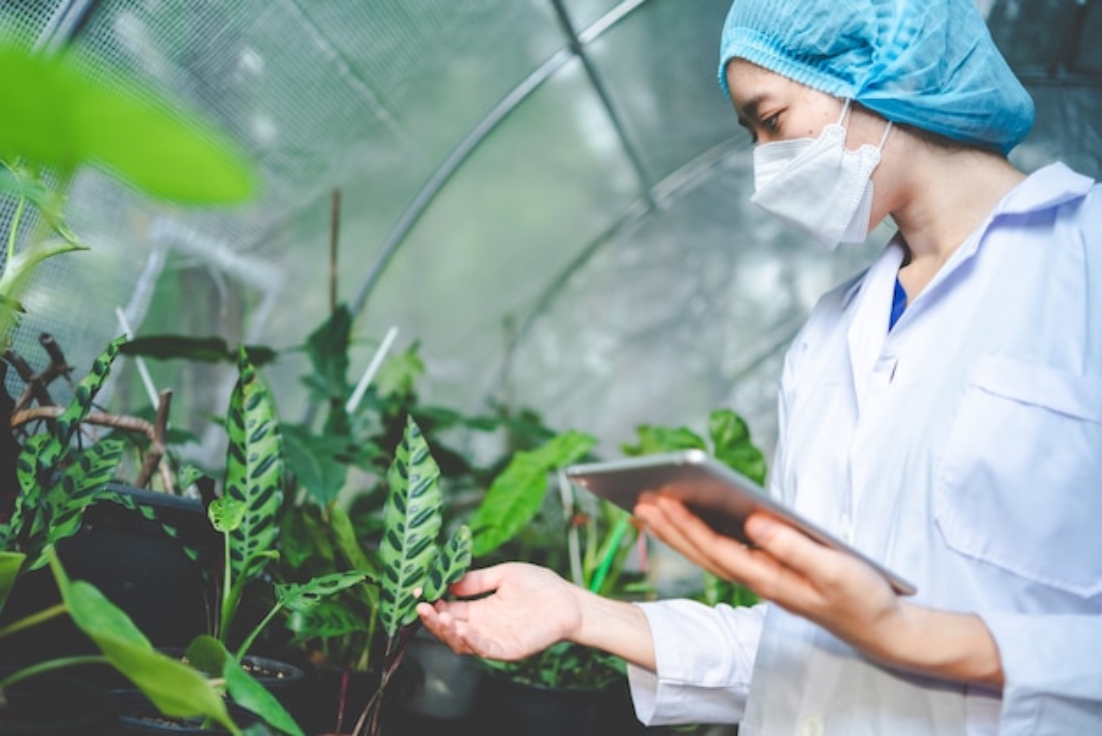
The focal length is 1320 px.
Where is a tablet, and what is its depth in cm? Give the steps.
Location: (705, 495)
Edges: (571, 467), (912, 587)
Size in pixels = √((912 - 571)² + (587 - 467)²) = 361 px
Physical size ≈ 22.4 cm
Depth = focal length × physical size / size in pixels = 1320 × 22.4 / 361 = 81.9 cm
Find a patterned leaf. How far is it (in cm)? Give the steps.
Location: (252, 471)
Edges: (243, 349), (254, 576)
Size in pixels = √((254 - 243)² + (576 - 349)²) = 227 px
Physical size ≈ 16.9 cm
Depth = focal length × physical size / size in pixels = 1320 × 16.9 / 227 = 98.3 cm
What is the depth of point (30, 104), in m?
0.564
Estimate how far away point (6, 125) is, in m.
0.570
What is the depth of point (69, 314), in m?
1.340
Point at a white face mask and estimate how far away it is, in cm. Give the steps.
Location: (819, 184)
Edges: (754, 164), (872, 199)
Size in pixels = √((872 - 754)² + (199 - 164)²) = 123 px
Physical size ≈ 10.6 cm
Depth = focal length × physical size / size in pixels = 1320 × 10.6 / 123 = 113.8 cm
